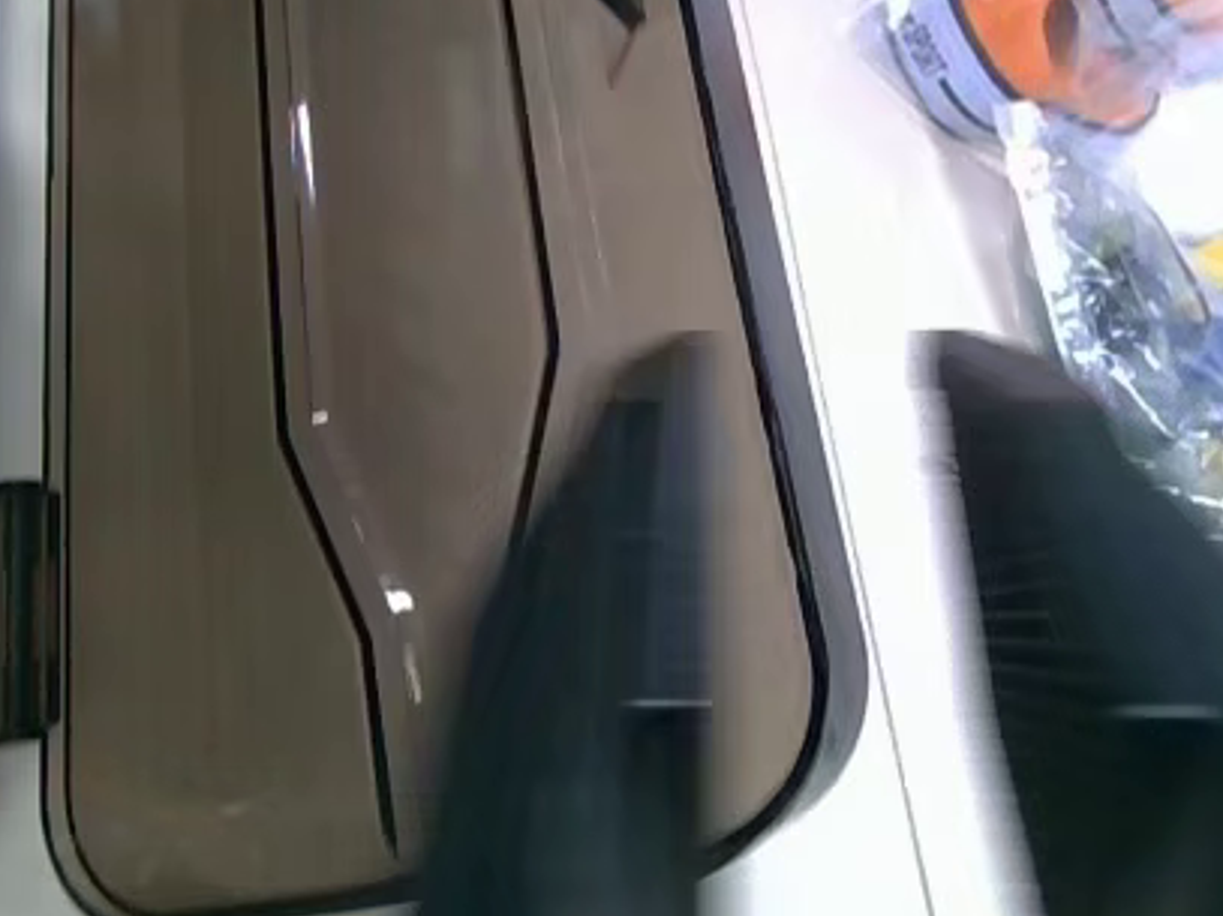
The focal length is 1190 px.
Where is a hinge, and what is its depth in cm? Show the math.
Position in the image: (19, 509)
Opposite edges: (20, 737), (24, 482)
Apparent size = sqrt((24 - 20)**2 + (737 - 482)**2) = 255 px
Real size ~ 2.8 cm
Distance = focal length * real size / apparent size = 1190 * 2.8 / 255 = 13.1 cm
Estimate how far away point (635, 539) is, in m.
0.07
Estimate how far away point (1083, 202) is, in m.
0.38
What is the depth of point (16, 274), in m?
0.14
